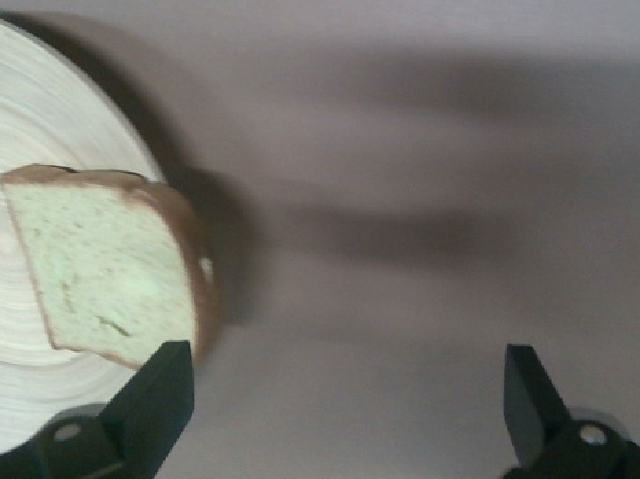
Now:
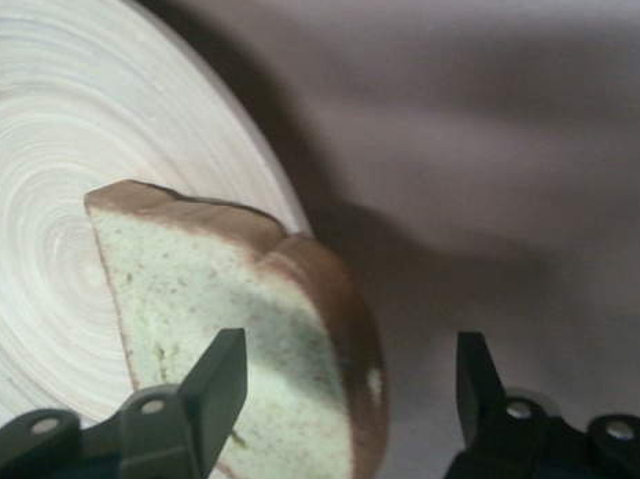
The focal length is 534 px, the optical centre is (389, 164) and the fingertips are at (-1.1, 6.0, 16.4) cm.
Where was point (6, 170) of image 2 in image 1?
out of view
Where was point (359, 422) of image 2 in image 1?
[196, 290]
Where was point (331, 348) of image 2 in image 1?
[175, 243]
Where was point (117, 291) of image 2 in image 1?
[28, 246]
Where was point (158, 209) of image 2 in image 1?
[57, 177]
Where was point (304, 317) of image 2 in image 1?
[157, 227]
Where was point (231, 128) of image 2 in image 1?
[107, 117]
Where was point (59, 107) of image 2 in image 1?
out of view
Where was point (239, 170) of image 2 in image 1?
[115, 146]
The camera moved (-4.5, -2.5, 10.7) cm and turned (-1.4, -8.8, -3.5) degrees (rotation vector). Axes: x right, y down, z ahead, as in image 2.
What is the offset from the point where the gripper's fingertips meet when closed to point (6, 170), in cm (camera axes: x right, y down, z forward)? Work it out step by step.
Same point in image 1: out of view, so can't triangulate
Depth by eye ≈ 24.9 cm
Right of the camera ≈ -18.1 cm
Down from the camera ≈ 0.3 cm
Offset = (right, down, depth) - fingertips = (-18.1, 0.3, 24.9) - (-1.1, 6.0, 16.4) = (-17.0, -5.7, 8.5) cm
Would the fingertips close on that exact spot? no
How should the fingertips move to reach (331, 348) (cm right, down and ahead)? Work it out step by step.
Same point in image 1: (175, 243)
Lens distortion: small
Corrected for the turn = (175, 243) rotated by (1.4, 8.8, 3.5) degrees = (262, 216)
Parallax in y = 216 - 348 = -132 px
Pixels from centre = 216 - 164 = 52 px
Depth = (focal length * move down - pixels from centre * move ahead) / parallax = (534 * (-2.5) - 52 * 10.7) / (-132) = (-1335 - 556.4) / (-132) = -1891.4 / (-132) = 14.3 cm
Right of the camera = (x - centre x) * depth / focal length = (331 - 389) * 14.3 / 534 = -1.6 cm
Down from the camera = (y - centre y) * depth / focal length = (348 - 164) * 14.3 / 534 = 4.9 cm
Offset = (right, down, depth) - fingertips = (-1.6, 4.9, 14.3) - (-1.1, 6.0, 16.4) = (-0.5, -1.1, -2.1) cm
Would the fingertips close on that exact spot? maybe
